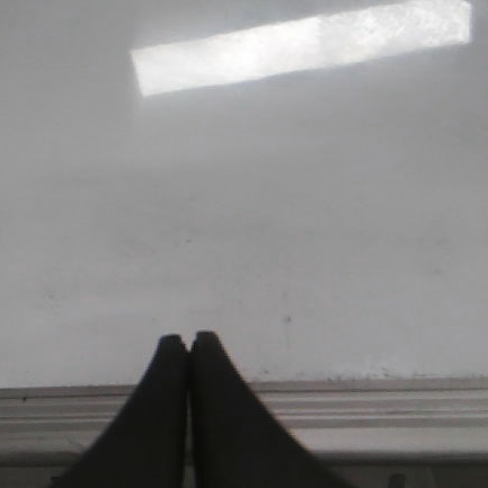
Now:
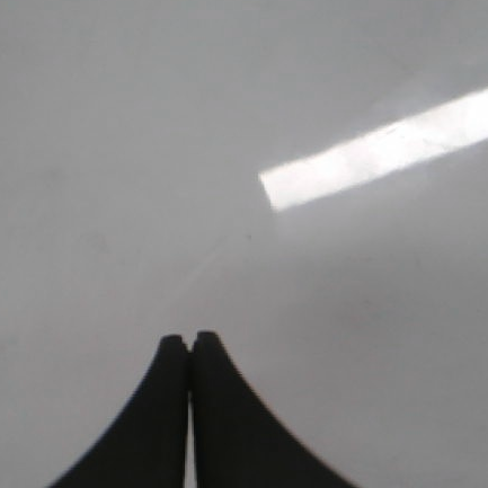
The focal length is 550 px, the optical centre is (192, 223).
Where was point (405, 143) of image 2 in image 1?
out of view
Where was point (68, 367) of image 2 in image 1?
out of view
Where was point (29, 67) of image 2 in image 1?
out of view
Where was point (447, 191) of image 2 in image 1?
out of view
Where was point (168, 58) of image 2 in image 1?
out of view
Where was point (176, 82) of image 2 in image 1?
out of view
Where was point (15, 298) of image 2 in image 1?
out of view
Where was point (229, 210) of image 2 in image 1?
out of view
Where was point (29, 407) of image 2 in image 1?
out of view
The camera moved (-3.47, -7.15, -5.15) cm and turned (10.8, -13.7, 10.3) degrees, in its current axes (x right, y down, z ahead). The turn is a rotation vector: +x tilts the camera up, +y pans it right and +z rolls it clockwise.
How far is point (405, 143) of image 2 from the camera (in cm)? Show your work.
Same point in image 1: out of view, so can't triangulate
Depth ≈ 25.1 cm
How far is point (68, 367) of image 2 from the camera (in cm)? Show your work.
Same point in image 1: out of view, so can't triangulate
Depth ≈ 28.7 cm
